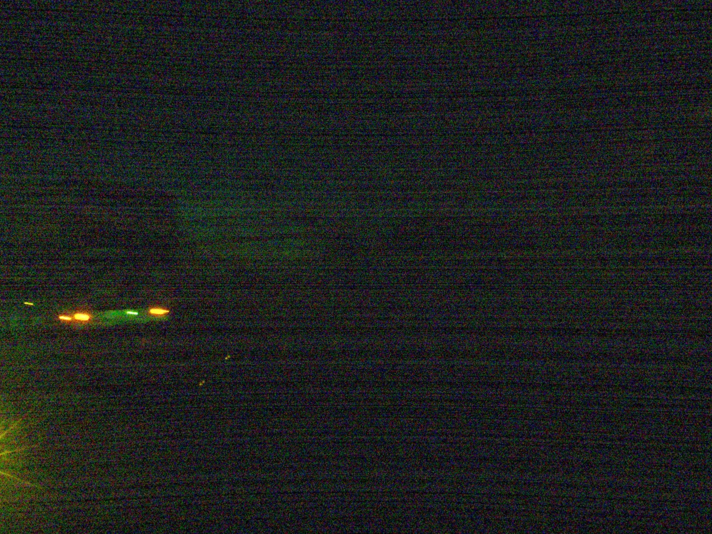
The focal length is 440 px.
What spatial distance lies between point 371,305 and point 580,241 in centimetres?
612

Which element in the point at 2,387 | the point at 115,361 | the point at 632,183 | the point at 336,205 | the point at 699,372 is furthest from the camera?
the point at 336,205

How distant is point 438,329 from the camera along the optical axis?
41.3 feet

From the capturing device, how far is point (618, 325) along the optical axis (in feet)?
35.5

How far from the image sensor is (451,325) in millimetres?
13110

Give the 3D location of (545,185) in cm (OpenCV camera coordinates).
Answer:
(522, -215, 1199)

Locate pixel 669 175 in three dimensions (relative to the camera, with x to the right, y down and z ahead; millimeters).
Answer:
(7615, -2138, 10530)

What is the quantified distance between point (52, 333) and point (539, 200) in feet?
42.7

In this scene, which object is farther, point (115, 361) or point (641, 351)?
point (641, 351)

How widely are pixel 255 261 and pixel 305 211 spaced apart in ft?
10.0

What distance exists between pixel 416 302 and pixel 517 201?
399 centimetres

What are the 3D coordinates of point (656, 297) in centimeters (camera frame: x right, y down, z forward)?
(675, 65, 968)

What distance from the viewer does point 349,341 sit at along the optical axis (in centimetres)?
1080

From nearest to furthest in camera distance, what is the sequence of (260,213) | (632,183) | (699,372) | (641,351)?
(699,372)
(641,351)
(632,183)
(260,213)

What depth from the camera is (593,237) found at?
37.2 feet

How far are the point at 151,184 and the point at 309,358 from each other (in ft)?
18.4

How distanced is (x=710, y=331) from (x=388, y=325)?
315 inches

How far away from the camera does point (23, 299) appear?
11.3 metres

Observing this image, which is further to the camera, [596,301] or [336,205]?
[336,205]

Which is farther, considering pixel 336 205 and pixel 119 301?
pixel 336 205

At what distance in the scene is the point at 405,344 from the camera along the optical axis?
10184 millimetres

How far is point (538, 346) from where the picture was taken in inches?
383

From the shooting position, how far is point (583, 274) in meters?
11.4
